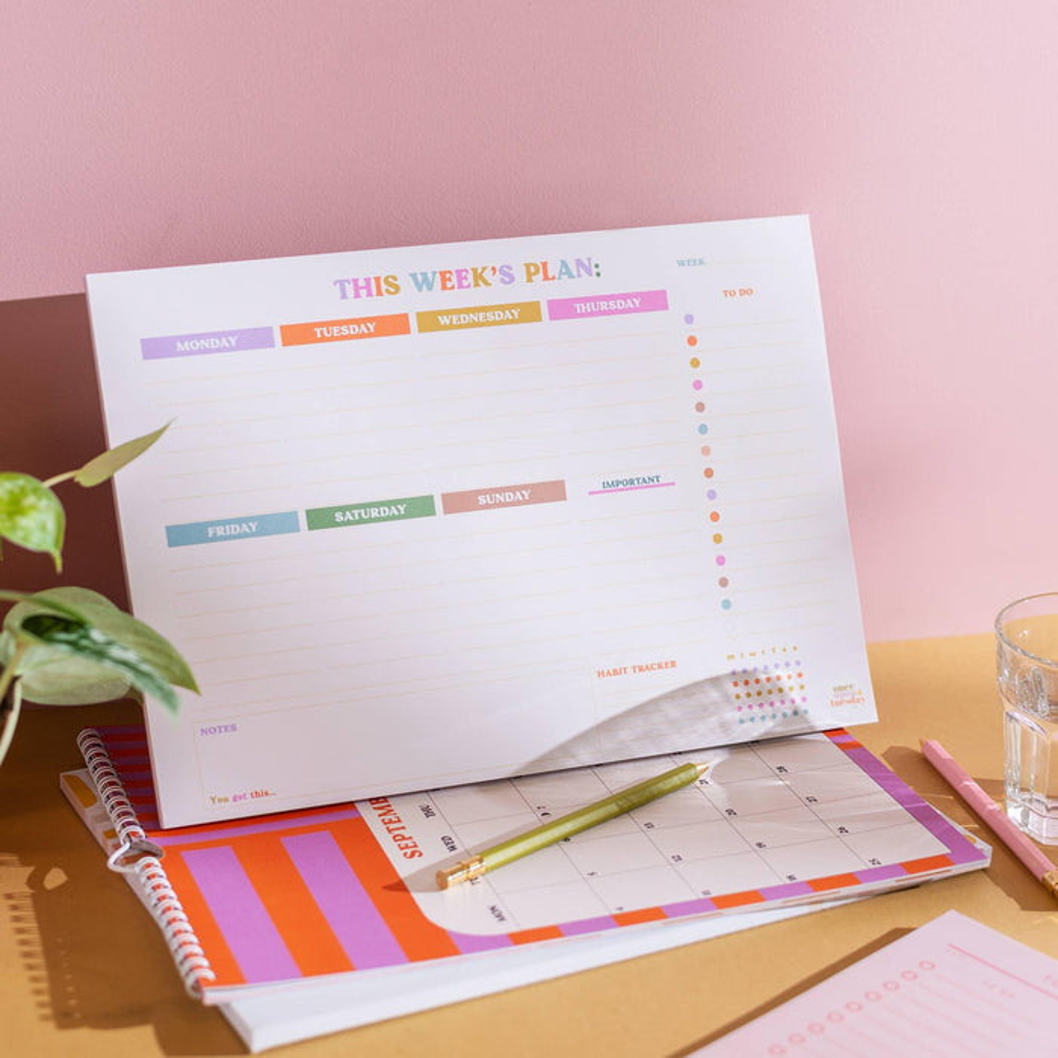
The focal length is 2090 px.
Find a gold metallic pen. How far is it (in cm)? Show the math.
Location: (570, 824)
Edge pixels: (437, 881), (709, 767)
Size in pixels = √((709 − 437)² + (881 − 767)²) = 295 px
True size ≈ 11.1 cm
Depth = focal length × true size ÷ size in pixels = 2090 × 11.1 ÷ 295 = 78.6 cm
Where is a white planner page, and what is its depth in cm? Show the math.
Location: (481, 508)
Edge pixels: (124, 532), (838, 484)
Size in pixels = √((838 − 124)² + (532 − 484)²) = 716 px
True size ≈ 28.3 cm
Depth = focal length × true size ÷ size in pixels = 2090 × 28.3 ÷ 716 = 82.6 cm
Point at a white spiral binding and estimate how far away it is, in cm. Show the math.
Location: (147, 868)
Edge pixels: (83, 732), (201, 995)
Size in pixels = √((201 − 83)² + (995 − 732)²) = 288 px
True size ≈ 10.5 cm
Depth = focal length × true size ÷ size in pixels = 2090 × 10.5 ÷ 288 = 76.2 cm
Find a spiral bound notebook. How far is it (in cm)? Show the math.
Location: (508, 924)
Edge pixels: (153, 909), (984, 848)
Size in pixels = √((984 − 153)² + (909 − 848)²) = 833 px
True size ≈ 30.4 cm
Depth = focal length × true size ÷ size in pixels = 2090 × 30.4 ÷ 833 = 76.3 cm
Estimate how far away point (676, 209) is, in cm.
89.3
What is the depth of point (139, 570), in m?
0.80
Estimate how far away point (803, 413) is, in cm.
86.0
